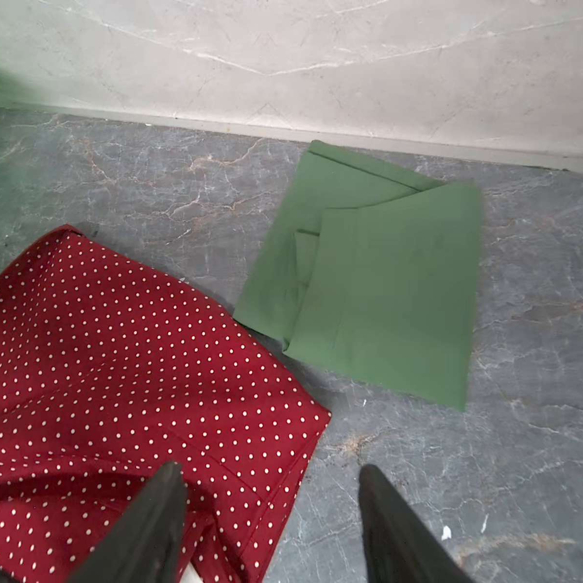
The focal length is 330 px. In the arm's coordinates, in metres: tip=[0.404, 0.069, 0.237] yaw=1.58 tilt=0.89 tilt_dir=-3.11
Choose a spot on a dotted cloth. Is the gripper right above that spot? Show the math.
Dotted cloth: pixel (96, 375)
Going straight down, the gripper lands at: (281, 460)
Gap right in the image ≈ -0.184 m
Gap up in the image ≈ 0.070 m
Image right, in the arm's axes = (cos(yaw), sin(yaw)) = (cos(1.58), sin(1.58)) = (-0.009, 1.000)
Image up, in the arm's axes = (-sin(yaw), cos(yaw)) = (-1.000, -0.009)
Move = gap right * image right + gap up * image up = -0.184 * (-0.009, 1.000) + 0.070 * (-1.000, -0.009) = (-0.068, -0.185) m
Target = tip + move = (0.404, 0.069) + (-0.068, -0.185) = (0.336, -0.116) m
Length of the move = sqrt((-0.068)^2 + (-0.185)^2) = 0.197 m
Lined up (within 0.02 m)? 0.197 >= 0.02, so no
